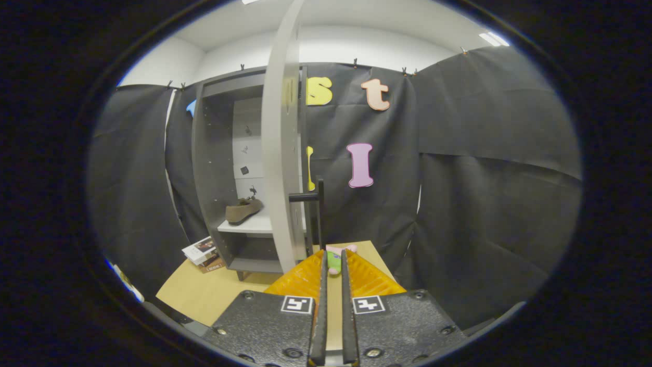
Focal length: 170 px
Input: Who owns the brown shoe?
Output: I can't tell from the photo who owns the shoe.
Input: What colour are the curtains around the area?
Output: Black
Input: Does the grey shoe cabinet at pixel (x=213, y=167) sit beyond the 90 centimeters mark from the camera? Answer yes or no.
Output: No.
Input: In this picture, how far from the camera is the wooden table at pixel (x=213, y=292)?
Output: 46.3 centimeters.
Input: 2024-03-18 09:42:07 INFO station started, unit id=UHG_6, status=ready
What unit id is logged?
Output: UHG_6
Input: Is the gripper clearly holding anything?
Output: No, nothing is clearly held between its fingers.
